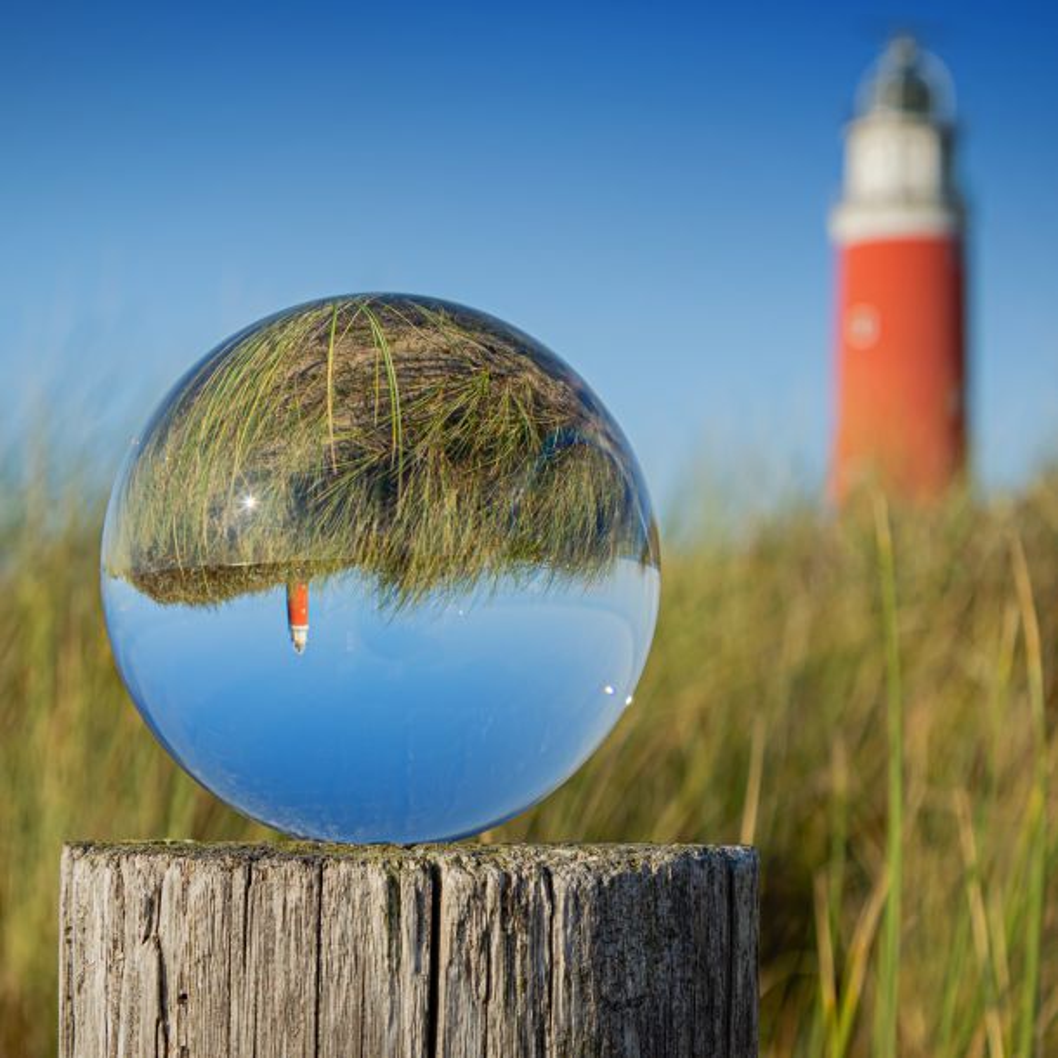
<question>I want to know how far the glass sphere at 378,571 is from the camera. In centimetres, please.</question>
<answer>About 29.9 cm.</answer>
<question>For this image, is the point at 340,436 less than 14 cm away from the camera?</question>
<answer>No</answer>
<question>How far off is the point at 420,810 from whoever took this picture (centimetres)?</question>
<answer>Roughly 31.4 cm.</answer>
<question>Calculate the distance from the glass sphere at 378,571 to the point at 340,436. In centimetres, please.</question>
<answer>Around 2.0 cm, point to point.</answer>
<question>how far apart the point at 441,677 and the point at 420,810
In centimetres, please.</question>
<answer>Around 2.6 cm, point to point.</answer>
<question>Determine whether the point at 495,425 is positioned at a distance of less than 15 cm from the camera.</question>
<answer>No</answer>
<question>depth from camera for the point at 441,677
In centimetres, please.</question>
<answer>Depth: 30.0 cm.</answer>
